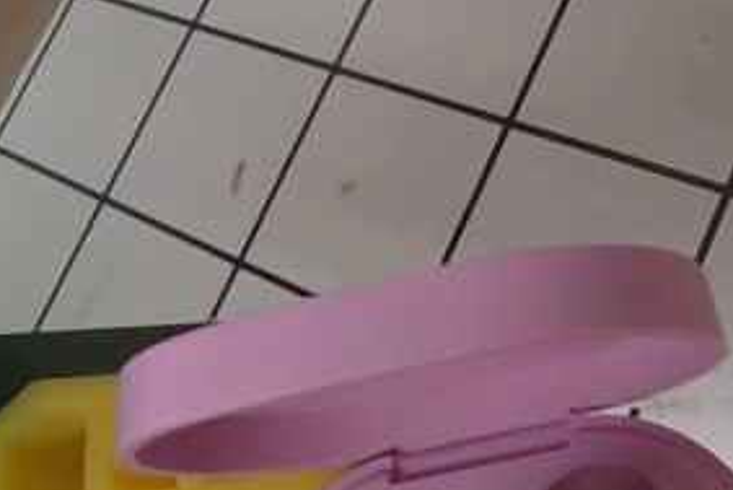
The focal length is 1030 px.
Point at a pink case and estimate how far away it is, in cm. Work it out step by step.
Pixel: (503, 426)
Edge pixels: (122, 463), (656, 425)
Size in the image = sqrt((656 - 122)**2 + (463 - 425)**2) = 535 px
True size ~ 5.4 cm
Depth = focal length * true size / size in the image = 1030 * 5.4 / 535 = 10.4 cm
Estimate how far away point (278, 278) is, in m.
0.46
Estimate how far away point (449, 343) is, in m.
0.08
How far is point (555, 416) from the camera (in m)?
0.11
